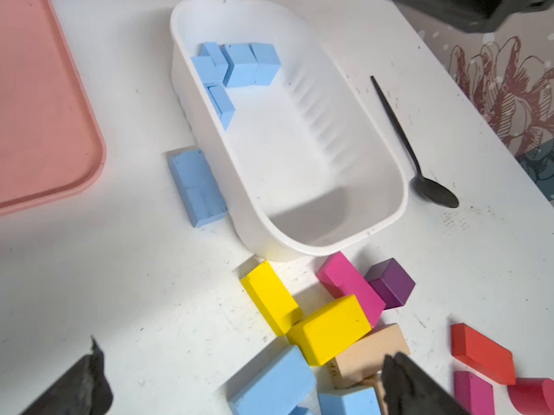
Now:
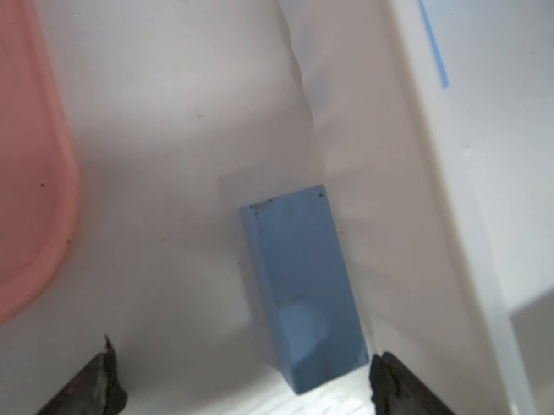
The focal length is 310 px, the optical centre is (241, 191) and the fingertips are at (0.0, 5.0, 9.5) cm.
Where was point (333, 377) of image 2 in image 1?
[211, 214]
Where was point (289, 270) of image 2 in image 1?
[189, 176]
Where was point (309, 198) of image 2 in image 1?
[195, 153]
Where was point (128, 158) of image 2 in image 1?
[120, 146]
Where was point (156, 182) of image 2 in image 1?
[132, 154]
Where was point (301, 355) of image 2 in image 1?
[197, 206]
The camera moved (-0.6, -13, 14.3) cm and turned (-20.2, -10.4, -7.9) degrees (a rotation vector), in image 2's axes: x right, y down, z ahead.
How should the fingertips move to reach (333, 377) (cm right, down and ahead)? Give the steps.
Same point in image 1: (211, 214)
Lens distortion: small
Corrected for the turn = (211, 214) rotated by (20.2, 10.4, 7.9) degrees = (273, 102)
Shift in y = 102 - 377 = -275 px
Pixels from centre = 102 - 191 = -89 px
Depth = (focal length * move down - pixels from centre * move ahead) / shift = (310 * (-13) - (-89) * 14.3) / (-275) = (-4030 - (-1272.7)) / (-275) = -2757.3 / (-275) = 10.0 cm
Right of the camera ~ 3.0 cm
Down from the camera ~ 5.6 cm
Offset = (right, down, depth) - fingertips = (3.0, 5.6, 10.0) - (0.0, 5.0, 9.5) = (3.0, 0.6, 0.5) cm
Would the fingertips close on that exact spot? maybe
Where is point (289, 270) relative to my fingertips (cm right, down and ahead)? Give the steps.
Same point in image 1: (189, 176)
Lens distortion: small
Corrected for the turn = (189, 176) rotated by (20.2, 10.4, 7.9) degrees = (255, 57)
Shift in y = 57 - 270 = -213 px
Pixels from centre = 57 - 191 = -134 px
Depth = (focal length * move down - pixels from centre * move ahead) / shift = (310 * (-13) - (-134) * 14.3) / (-213) = (-4030 - (-1916.2)) / (-213) = -2113.8 / (-213) = 9.9 cm
Right of the camera = (x - centre x) * depth / focal length = (289 - 241) * 9.9 / 310 = 1.5 cm
Down from the camera = (y - centre y) * depth / focal length = (270 - 191) * 9.9 / 310 = 2.5 cm
Offset = (right, down, depth) - fingertips = (1.5, 2.5, 9.9) - (0.0, 5.0, 9.5) = (1.5, -2.5, 0.4) cm
Would the fingertips close on that exact spot? no
